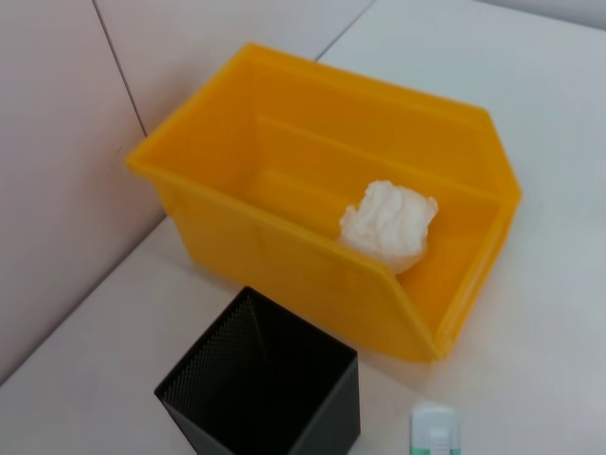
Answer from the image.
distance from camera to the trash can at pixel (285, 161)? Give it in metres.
0.474 metres
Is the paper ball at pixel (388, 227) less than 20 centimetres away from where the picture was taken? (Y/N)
N
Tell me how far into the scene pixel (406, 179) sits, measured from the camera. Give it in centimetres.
41.5 centimetres
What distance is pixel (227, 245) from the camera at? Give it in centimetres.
38.0 centimetres
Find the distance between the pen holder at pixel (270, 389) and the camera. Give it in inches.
14.2 inches
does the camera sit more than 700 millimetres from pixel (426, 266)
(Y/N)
N
